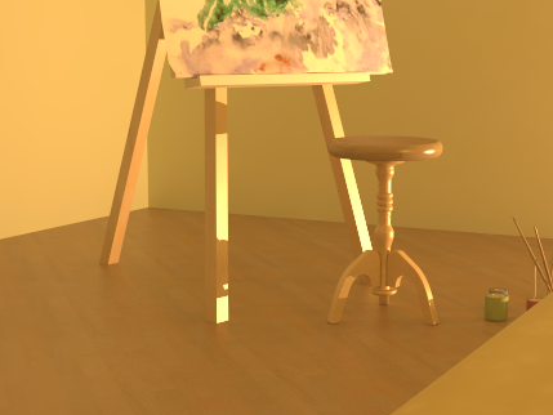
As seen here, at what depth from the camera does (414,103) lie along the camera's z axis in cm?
517

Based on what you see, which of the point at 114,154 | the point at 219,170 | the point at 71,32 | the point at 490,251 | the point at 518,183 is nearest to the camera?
the point at 219,170

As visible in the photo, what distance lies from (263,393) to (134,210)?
315 cm

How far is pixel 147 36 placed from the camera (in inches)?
229

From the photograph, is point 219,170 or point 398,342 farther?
point 219,170

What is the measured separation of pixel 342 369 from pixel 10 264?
1.87 meters

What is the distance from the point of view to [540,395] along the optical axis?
1.34m

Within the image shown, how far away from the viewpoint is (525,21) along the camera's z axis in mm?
4879

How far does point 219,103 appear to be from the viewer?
3.56 m

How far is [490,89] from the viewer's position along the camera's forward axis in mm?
4993

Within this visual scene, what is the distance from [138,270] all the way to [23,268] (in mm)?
424

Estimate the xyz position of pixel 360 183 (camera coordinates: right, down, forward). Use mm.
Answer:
(394, -112, 5355)

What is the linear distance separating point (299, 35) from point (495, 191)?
5.35 feet

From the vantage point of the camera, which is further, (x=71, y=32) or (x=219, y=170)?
(x=71, y=32)

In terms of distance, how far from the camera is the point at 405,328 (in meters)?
3.40

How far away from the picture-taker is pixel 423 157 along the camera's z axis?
10.9 feet

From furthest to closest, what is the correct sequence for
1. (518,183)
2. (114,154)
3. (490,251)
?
1. (114,154)
2. (518,183)
3. (490,251)

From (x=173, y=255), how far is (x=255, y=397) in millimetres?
1894

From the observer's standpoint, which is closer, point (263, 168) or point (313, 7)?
point (313, 7)

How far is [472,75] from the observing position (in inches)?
198

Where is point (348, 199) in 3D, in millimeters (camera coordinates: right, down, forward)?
(252, -29, 3978)

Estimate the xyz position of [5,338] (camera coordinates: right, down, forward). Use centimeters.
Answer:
(-76, 37, 333)

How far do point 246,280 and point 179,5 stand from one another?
43.8 inches
